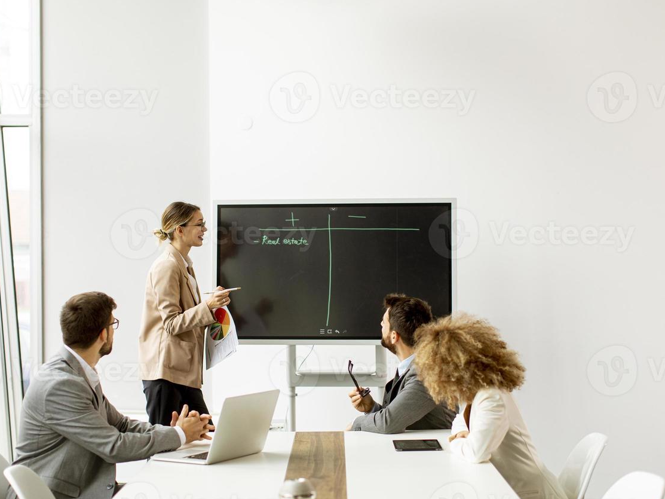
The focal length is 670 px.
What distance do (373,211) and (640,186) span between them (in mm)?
1699

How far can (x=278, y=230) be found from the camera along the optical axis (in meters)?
3.77

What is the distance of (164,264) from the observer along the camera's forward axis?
3.33 m

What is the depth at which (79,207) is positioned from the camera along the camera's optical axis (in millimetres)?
4420

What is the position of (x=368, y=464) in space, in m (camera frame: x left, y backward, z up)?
(-0.12, -2.27, -0.73)

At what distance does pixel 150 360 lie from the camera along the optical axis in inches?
131

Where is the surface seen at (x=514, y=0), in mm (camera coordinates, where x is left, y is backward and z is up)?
(-1129, -4147, 1544)

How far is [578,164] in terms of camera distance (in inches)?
162

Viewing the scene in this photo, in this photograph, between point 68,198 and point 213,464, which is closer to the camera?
point 213,464

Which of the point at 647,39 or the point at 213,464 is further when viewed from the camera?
the point at 647,39

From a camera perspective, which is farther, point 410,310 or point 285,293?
point 285,293

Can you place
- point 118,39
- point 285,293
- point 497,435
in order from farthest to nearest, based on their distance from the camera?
point 118,39, point 285,293, point 497,435

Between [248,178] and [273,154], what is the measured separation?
220 mm

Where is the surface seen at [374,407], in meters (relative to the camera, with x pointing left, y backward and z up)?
(-0.19, -3.02, -0.71)

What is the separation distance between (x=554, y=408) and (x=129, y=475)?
2628mm

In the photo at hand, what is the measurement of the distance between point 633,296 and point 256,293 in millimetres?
2290

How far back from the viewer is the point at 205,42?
4.41m

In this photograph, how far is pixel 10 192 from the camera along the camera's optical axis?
4.43m

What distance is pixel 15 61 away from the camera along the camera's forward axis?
4395 millimetres

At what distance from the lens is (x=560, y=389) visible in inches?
160

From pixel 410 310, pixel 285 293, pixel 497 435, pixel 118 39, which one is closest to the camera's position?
pixel 497 435

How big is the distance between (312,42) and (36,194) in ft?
6.74

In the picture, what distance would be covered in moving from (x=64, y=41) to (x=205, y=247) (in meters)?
1.65
